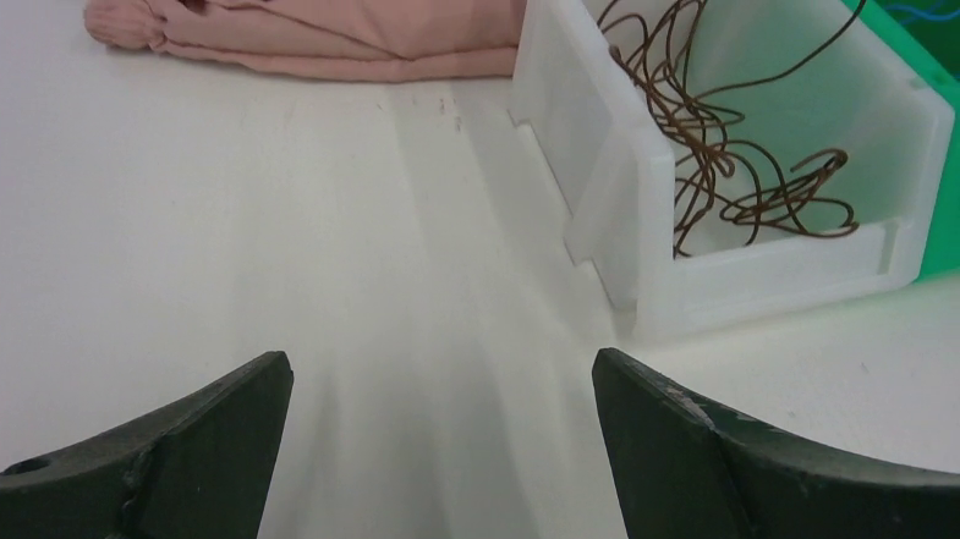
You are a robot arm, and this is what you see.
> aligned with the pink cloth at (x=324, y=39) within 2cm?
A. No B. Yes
A. No
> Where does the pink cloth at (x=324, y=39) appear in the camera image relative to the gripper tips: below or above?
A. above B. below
A. above
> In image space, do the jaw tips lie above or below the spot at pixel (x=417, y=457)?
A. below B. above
B. above
